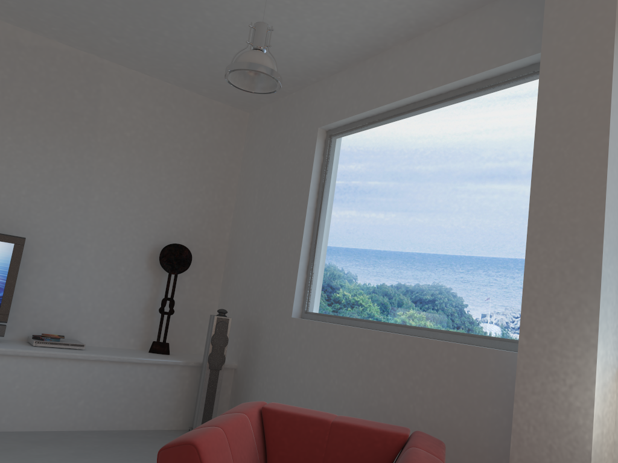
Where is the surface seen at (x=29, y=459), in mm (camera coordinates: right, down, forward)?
(-1940, 1580, 3712)

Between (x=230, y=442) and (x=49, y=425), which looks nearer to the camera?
(x=230, y=442)

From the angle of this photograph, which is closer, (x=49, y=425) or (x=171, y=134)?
(x=49, y=425)

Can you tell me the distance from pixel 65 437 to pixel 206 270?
2216 millimetres

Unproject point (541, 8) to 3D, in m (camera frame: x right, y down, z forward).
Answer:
(1.44, -1.38, 3.31)

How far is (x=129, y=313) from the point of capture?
547 cm

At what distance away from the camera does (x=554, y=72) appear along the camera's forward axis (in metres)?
2.91

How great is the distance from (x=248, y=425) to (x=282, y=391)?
2086 millimetres

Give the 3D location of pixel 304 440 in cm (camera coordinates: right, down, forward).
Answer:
(-2, 106, 271)

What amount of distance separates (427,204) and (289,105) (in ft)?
7.59

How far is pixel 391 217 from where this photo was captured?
13.8 feet

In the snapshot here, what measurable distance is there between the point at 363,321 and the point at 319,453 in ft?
5.40

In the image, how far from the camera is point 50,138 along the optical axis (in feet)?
16.8

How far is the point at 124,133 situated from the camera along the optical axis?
5.52 metres

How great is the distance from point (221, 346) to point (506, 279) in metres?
2.78

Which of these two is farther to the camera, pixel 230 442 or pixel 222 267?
pixel 222 267

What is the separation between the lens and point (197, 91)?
5934 millimetres

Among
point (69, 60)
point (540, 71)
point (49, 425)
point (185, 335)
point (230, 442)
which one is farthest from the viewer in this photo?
point (185, 335)

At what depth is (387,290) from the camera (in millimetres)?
4088

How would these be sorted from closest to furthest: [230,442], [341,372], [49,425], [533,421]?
[230,442]
[533,421]
[341,372]
[49,425]

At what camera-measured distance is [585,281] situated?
2.55 meters

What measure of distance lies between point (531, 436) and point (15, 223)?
14.9 ft

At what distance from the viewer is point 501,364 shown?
304cm
